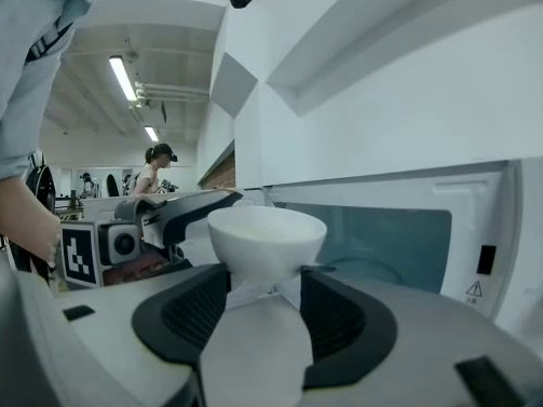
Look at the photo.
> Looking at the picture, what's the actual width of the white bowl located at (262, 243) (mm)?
79
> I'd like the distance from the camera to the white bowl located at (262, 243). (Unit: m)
0.100
